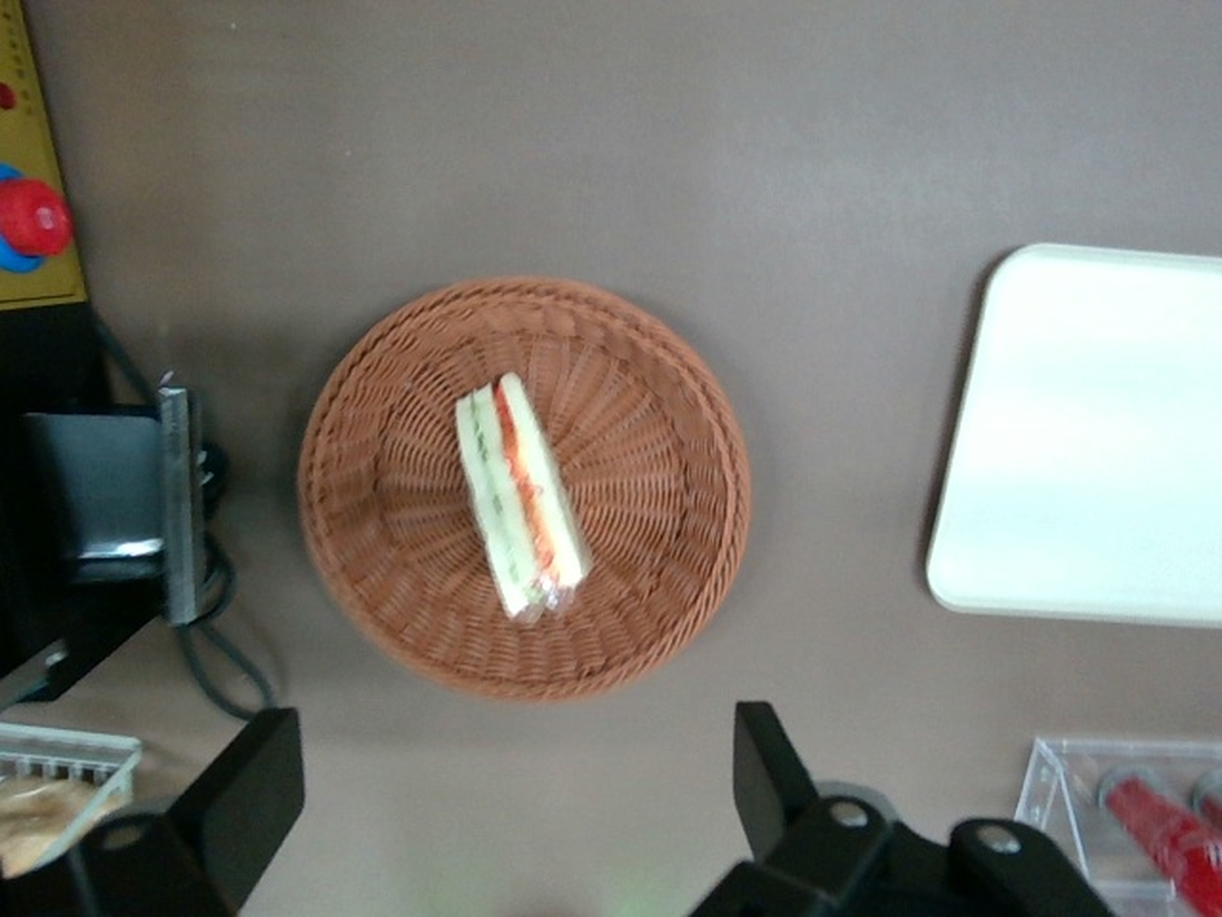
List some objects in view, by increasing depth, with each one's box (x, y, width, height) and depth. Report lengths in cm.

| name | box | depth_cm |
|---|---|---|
| wrapped sandwich | [456, 374, 134, 249] | 42.5 |
| brown wicker basket | [298, 279, 452, 422] | 51.3 |
| white tray | [928, 245, 294, 380] | 53.6 |
| red tube | [1100, 772, 122, 145] | 56.1 |
| clear plastic container | [0, 724, 141, 141] | 56.9 |
| clear plastic container | [1016, 737, 206, 180] | 62.2 |

